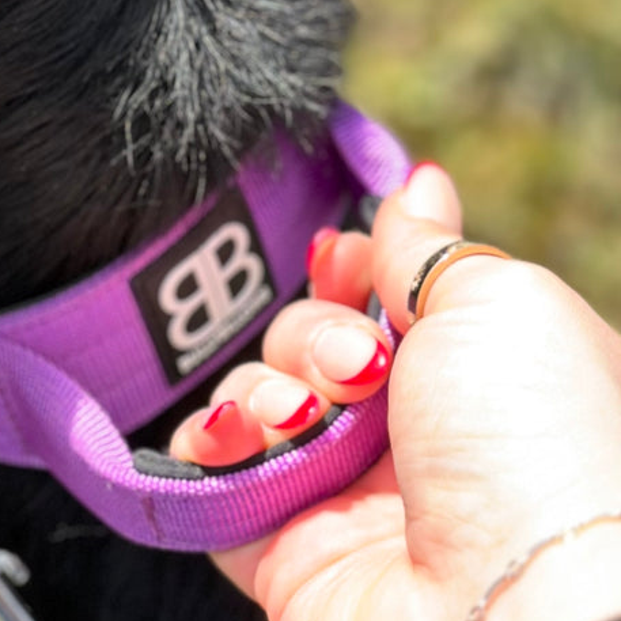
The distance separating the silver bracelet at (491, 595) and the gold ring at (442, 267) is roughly 6.6 centimetres.
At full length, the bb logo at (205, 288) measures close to 3.6 centimetres.
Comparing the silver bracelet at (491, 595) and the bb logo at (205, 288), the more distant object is the bb logo.
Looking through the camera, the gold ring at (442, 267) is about 44.1 centimetres away.
